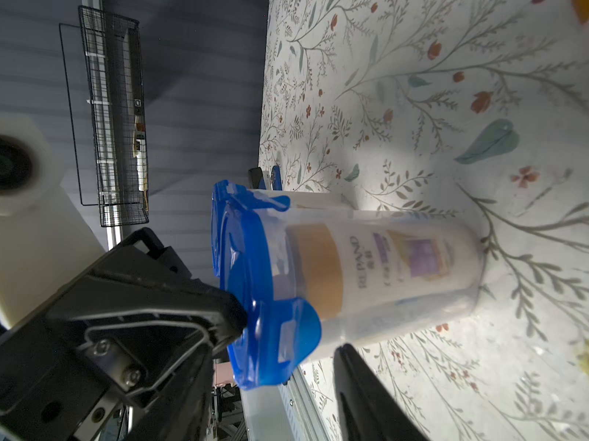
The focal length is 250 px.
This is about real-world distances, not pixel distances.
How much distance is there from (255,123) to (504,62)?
2.005 ft

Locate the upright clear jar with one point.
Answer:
(393,323)

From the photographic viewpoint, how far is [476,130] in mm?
163

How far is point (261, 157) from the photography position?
0.639 m

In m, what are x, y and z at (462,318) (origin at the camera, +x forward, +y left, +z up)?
(0.172, -0.109, -0.060)

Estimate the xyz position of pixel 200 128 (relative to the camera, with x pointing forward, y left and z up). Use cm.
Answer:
(64.0, 25.5, 23.0)

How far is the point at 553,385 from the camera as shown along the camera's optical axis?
0.441 feet

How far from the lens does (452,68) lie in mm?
176

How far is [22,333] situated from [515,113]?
0.267m

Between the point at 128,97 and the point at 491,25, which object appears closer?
the point at 491,25

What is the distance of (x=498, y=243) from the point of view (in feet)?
0.505

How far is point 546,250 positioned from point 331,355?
0.120m

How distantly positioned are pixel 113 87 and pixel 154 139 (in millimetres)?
130

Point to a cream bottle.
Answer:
[321,267]

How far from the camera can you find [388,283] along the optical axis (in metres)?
0.128

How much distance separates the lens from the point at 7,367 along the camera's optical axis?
0.309 ft

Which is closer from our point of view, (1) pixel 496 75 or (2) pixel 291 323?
(2) pixel 291 323

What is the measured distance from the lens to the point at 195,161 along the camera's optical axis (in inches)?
26.09
